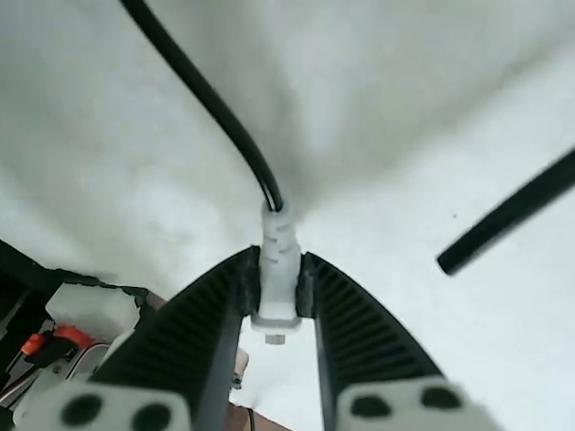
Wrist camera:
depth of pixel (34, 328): 26.7 cm
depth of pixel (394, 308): 15.6 cm
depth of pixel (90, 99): 12.3 cm
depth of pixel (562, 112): 8.5 cm
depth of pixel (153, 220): 16.1 cm
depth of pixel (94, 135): 13.4 cm
